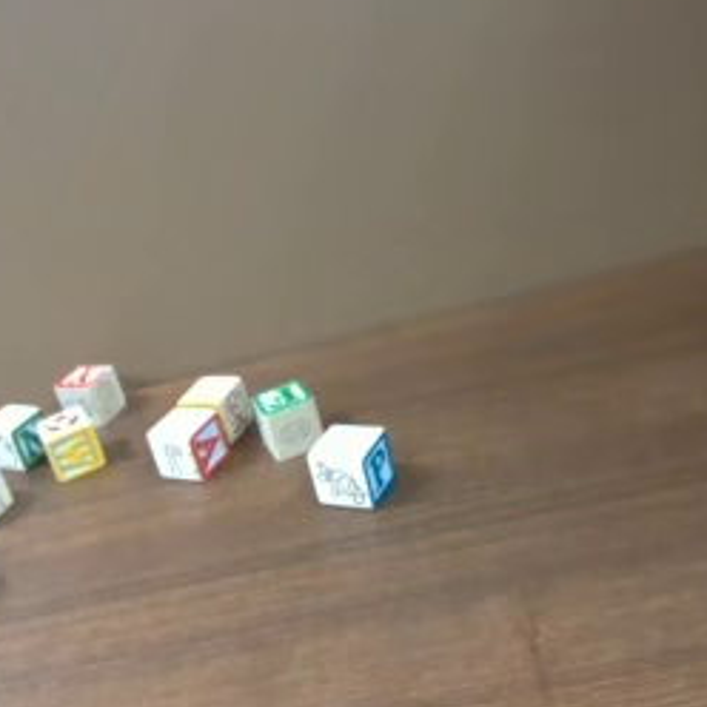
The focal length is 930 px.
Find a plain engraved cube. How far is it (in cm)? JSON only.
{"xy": [354, 454], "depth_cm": 44.6}
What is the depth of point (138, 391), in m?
0.641
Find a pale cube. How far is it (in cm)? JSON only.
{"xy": [86, 391], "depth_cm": 59.8}
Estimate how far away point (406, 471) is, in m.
0.474
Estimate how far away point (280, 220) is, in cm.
60.7
